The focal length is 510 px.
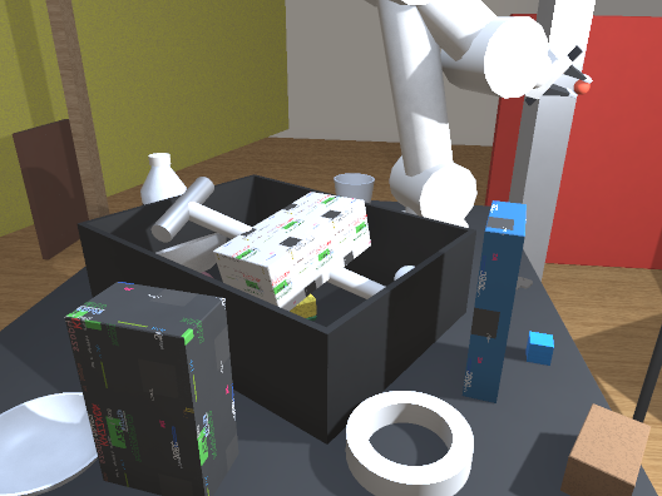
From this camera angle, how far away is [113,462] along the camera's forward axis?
42.0cm

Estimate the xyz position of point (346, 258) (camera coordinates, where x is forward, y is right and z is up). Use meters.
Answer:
(0.668, 0.021, -0.014)

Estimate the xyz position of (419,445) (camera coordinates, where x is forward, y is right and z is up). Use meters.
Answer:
(0.467, 0.082, -0.182)

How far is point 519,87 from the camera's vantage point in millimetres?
717

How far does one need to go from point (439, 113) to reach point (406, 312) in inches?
15.25

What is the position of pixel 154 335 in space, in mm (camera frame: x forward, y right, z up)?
(351, -119, -59)

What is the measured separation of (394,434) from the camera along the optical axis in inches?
18.89

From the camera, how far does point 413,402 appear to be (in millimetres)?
484

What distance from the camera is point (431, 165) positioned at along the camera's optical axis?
81.8cm

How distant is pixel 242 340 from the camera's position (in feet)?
1.64

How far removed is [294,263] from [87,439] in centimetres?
26.5

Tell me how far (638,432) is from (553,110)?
59.86 inches

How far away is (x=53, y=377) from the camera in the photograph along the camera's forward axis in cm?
56.0

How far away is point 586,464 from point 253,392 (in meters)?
0.31

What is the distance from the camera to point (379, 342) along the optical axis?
49.9 cm

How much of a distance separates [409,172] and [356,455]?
527mm

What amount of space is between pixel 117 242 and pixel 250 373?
228 mm

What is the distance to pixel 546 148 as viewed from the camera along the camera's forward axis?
5.800 ft
